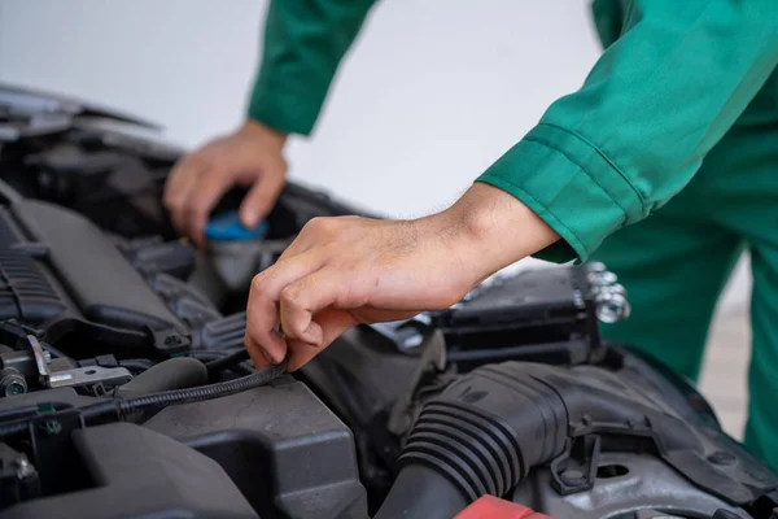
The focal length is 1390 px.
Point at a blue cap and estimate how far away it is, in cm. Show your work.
Pixel: (232, 229)
Edge pixels: (205, 227), (266, 231)
Size in pixels = √((266 − 205)² + (231 − 227)²) = 61 px
Real size ≈ 5.2 cm
Depth = focal length × real size / size in pixels = 1390 × 5.2 / 61 = 118.5 cm
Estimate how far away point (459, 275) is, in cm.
77.1
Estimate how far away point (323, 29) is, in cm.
122.8
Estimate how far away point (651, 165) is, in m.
0.793
